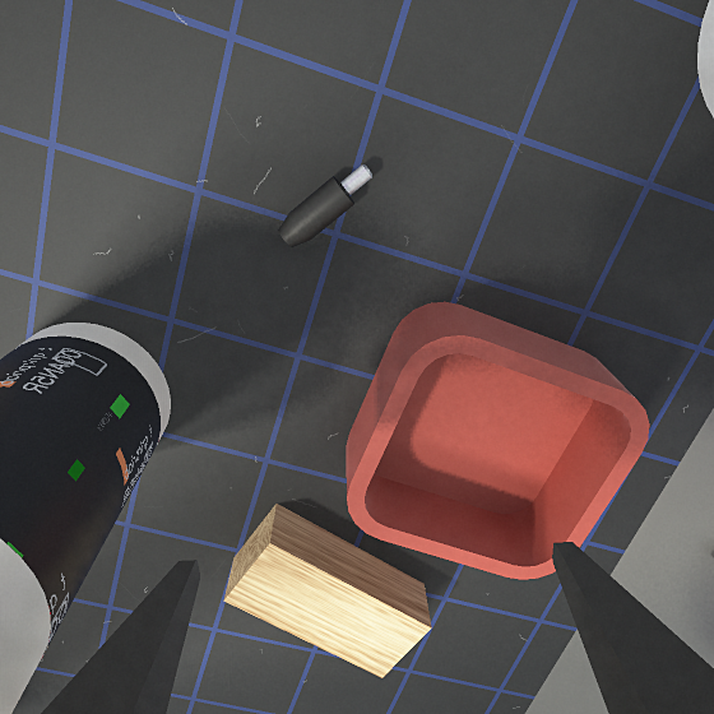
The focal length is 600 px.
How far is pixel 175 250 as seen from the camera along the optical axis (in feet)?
0.725

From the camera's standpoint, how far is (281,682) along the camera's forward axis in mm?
310

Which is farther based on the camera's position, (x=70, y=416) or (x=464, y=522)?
(x=464, y=522)

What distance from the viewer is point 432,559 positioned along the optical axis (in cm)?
28.0

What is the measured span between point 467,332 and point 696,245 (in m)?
0.099

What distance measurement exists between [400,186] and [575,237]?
0.068m

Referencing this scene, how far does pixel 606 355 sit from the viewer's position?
0.242 meters

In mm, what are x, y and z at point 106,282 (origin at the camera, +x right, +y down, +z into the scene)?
(-94, -28, 225)

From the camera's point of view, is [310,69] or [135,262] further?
[135,262]

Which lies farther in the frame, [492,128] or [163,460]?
[163,460]

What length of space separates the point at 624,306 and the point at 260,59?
6.33 inches

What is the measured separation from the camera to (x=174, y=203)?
214mm

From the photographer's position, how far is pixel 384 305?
0.231 metres

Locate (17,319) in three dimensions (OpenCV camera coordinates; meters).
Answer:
(-0.130, -0.014, 0.230)

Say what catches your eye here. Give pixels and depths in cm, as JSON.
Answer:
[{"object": "block", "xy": [328, 592], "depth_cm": 25.3}, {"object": "plug", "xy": [321, 207], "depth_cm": 20.4}, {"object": "tray", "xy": [488, 443], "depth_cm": 25.3}]

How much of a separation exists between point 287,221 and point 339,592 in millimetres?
154

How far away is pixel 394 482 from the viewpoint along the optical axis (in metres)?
0.258

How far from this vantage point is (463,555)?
9.22 inches
